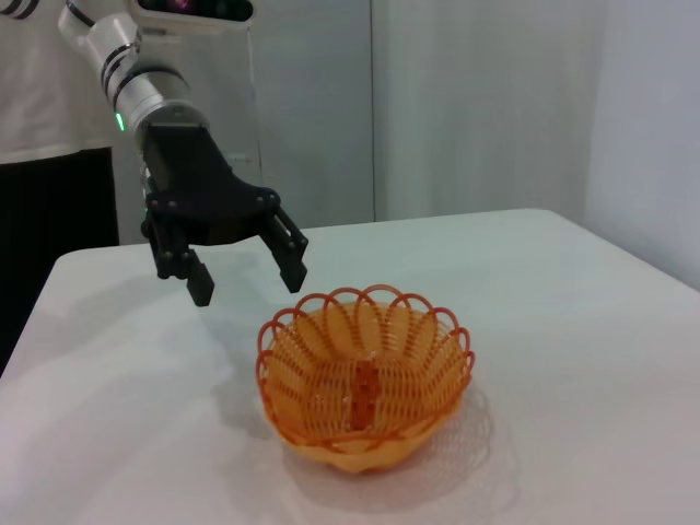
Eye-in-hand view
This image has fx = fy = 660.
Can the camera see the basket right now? yes
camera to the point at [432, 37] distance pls 63 inches
